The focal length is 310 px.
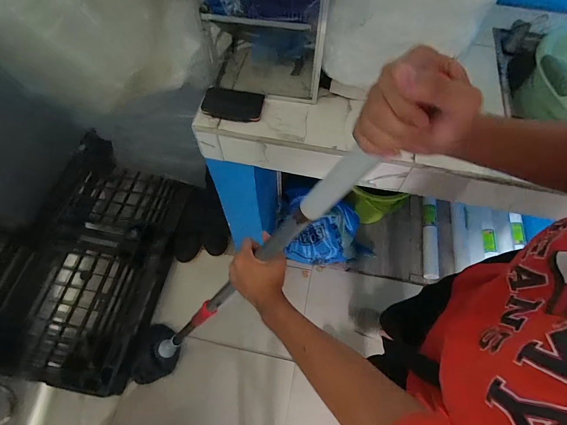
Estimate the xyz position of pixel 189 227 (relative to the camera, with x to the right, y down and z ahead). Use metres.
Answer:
(-0.410, 0.066, 1.368)

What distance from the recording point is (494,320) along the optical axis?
32.7 cm

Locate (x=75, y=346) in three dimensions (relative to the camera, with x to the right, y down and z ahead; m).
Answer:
(-0.729, 0.469, 1.092)

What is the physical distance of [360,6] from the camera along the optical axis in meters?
0.53

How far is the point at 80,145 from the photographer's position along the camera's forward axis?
4.310ft

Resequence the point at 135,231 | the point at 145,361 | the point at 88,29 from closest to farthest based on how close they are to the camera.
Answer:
the point at 88,29 → the point at 145,361 → the point at 135,231

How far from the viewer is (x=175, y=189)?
4.572 ft

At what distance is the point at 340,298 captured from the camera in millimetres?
1302

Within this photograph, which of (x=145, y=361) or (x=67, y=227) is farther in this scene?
(x=67, y=227)

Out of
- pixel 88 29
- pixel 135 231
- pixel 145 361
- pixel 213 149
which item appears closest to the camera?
pixel 88 29

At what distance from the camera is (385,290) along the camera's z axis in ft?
4.33

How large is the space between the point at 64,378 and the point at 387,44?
52.86 inches

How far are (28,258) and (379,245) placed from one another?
4.688 ft

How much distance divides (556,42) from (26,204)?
1.75 metres

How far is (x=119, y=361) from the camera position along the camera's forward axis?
3.703 ft

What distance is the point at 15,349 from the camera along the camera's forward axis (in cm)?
110.9

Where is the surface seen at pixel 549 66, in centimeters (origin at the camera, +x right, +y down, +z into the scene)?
(56.6, -31.1, 66.3)

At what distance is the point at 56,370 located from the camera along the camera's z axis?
1051mm

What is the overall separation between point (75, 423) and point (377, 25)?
4.439 feet

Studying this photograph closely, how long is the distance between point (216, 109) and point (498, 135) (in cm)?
51.8

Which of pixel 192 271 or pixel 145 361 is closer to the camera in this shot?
pixel 145 361

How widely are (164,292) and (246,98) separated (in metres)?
0.93

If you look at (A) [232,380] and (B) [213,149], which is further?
(A) [232,380]
